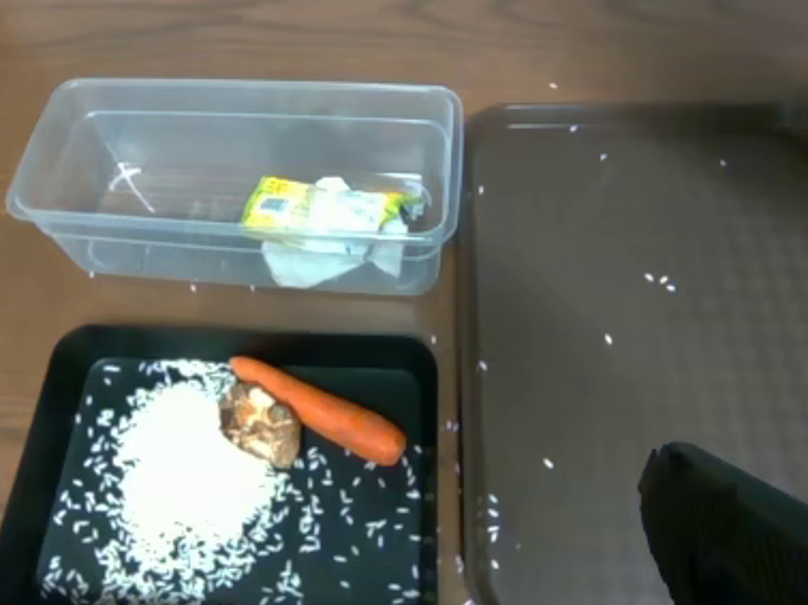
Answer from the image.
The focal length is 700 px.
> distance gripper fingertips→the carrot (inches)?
14.6
